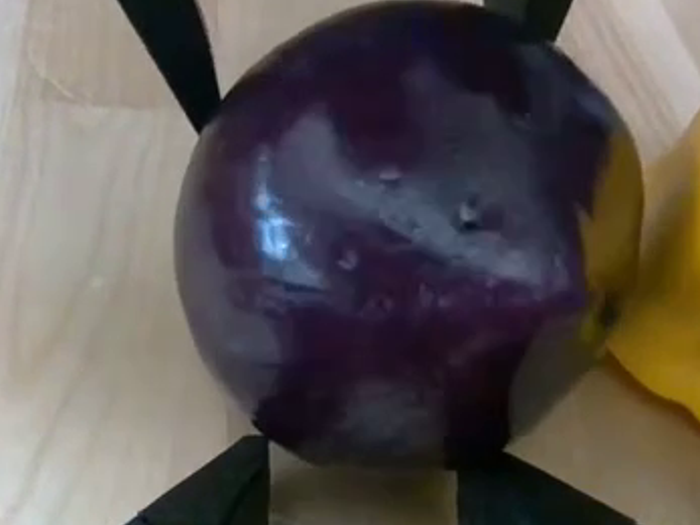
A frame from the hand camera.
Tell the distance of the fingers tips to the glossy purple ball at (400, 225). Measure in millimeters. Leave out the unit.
54
